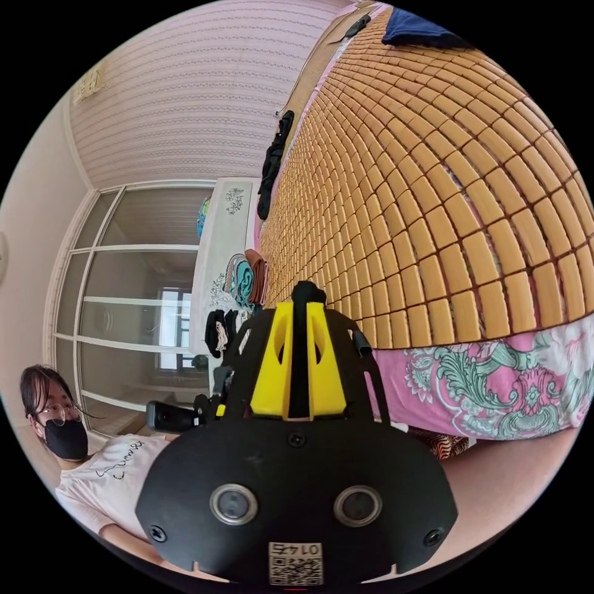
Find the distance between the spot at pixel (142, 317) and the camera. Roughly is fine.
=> 118 centimeters
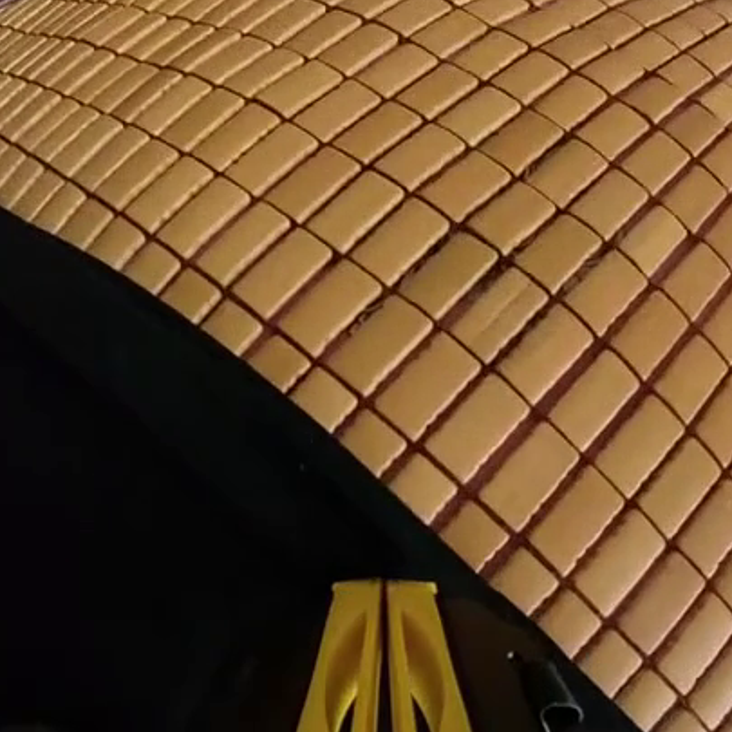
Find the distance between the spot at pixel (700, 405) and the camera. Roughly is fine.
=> 17 centimeters
